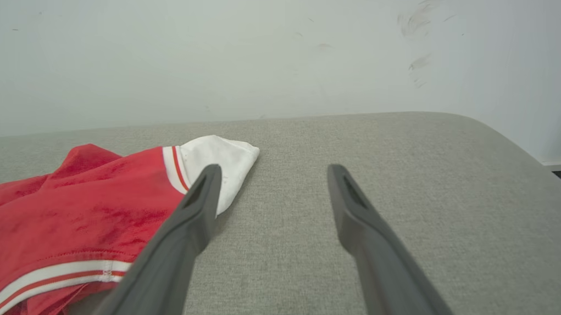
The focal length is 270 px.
(1) i need the depth for the garment at (58, 203)
Use a full sentence.
Solution: The garment at (58, 203) is at a depth of 19.3 cm.
(2) The spot at pixel (21, 150) — depth? Use a full sentence.
Solution: The spot at pixel (21, 150) sits 39.2 cm from the camera.
(3) The spot at pixel (281, 126) or the spot at pixel (2, 83), which one's closer? Use a full sentence.
Solution: Of the spot at pixel (281, 126) and the spot at pixel (2, 83), the one nearer the lens is the spot at pixel (281, 126).
(4) So how far away from us is the spot at pixel (343, 63) in this picture? Use a full sentence.
Solution: The camera is separated from the spot at pixel (343, 63) by 57.9 cm.
(5) What distance is the spot at pixel (435, 67) from the camera at? Use a full sentence.
Solution: Judging by eye, the spot at pixel (435, 67) is 58.6 cm from the camera.
(6) Find the distance between the spot at pixel (206, 131) and the camera. Use a full sentence.
Solution: The camera is separated from the spot at pixel (206, 131) by 40.8 cm.
